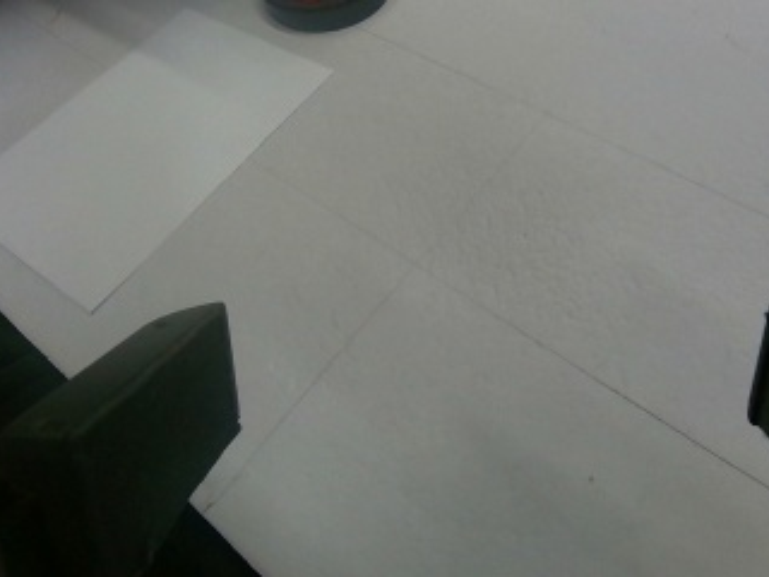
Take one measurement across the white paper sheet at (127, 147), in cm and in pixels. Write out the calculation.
True size ≈ 14.5 cm
Edge pixels: (20, 255), (241, 34)
Apparent size = √((241 − 20)² + (255 − 34)²) = 313 px
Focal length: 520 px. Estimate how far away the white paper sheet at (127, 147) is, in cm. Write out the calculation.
Distance = focal length × true size ÷ apparent size = 520 × 14.5 ÷ 313 = 24.1 cm
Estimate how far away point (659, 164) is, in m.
0.211
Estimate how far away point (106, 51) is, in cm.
26.8
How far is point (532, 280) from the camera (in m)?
0.191
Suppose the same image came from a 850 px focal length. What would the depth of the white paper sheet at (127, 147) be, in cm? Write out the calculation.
Distance = focal length × true size ÷ apparent size = 850 × 14.5 ÷ 313 = 39.4 cm
